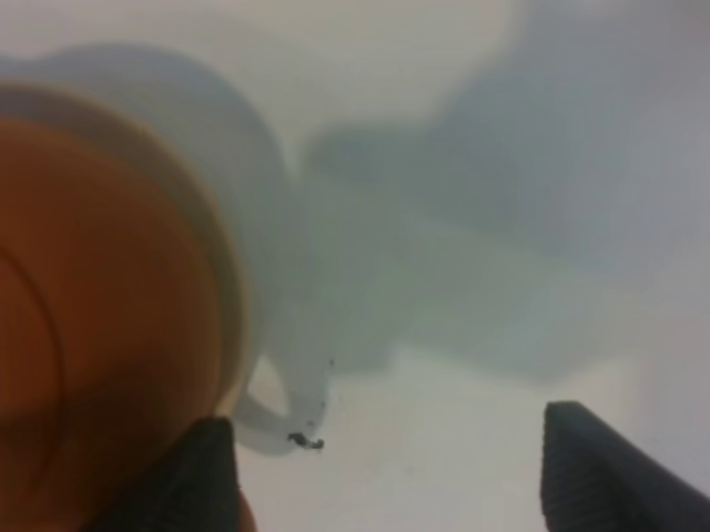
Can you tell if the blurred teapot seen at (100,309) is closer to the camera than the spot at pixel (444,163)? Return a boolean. true
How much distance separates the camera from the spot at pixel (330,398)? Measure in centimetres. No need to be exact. 17 centimetres or so.
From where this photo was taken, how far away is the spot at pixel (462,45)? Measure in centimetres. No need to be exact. The depth is 17 centimetres.
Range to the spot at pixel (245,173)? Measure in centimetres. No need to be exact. Roughly 16 centimetres.
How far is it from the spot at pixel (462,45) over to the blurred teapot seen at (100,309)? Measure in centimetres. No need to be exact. Straight line: 11 centimetres.
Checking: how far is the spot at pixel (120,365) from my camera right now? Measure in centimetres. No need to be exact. Estimated at 12 centimetres.
